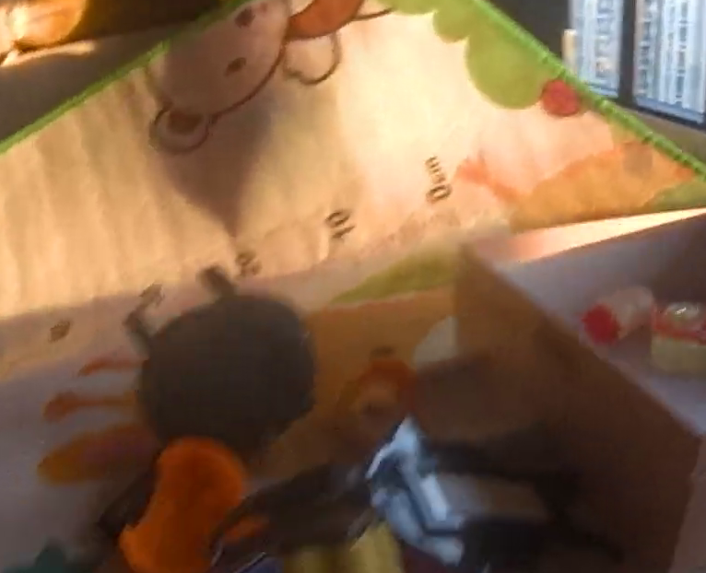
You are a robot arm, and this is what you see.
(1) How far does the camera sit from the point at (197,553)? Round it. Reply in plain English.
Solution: From where the picture was taken, the point at (197,553) is about 24 centimetres away.
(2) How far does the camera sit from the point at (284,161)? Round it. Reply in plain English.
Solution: From where the picture was taken, the point at (284,161) is about 67 centimetres away.
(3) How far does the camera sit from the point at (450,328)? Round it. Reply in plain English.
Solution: From where the picture was taken, the point at (450,328) is about 42 centimetres away.
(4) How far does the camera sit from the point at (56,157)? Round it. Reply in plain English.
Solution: From where the picture was taken, the point at (56,157) is about 72 centimetres away.
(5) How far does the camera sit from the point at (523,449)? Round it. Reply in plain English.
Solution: From where the picture was taken, the point at (523,449) is about 28 centimetres away.
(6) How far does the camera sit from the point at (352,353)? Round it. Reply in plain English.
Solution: From where the picture was taken, the point at (352,353) is about 41 centimetres away.
